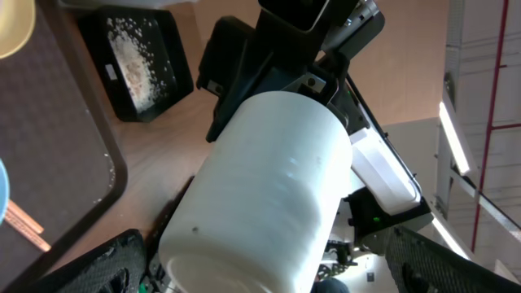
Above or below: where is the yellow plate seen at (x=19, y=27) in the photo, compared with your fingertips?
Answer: above
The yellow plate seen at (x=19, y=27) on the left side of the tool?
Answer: yes
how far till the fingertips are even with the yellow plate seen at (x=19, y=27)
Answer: around 0.236 m
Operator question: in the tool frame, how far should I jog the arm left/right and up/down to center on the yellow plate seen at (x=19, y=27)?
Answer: left by 0.259 m, up by 0.064 m
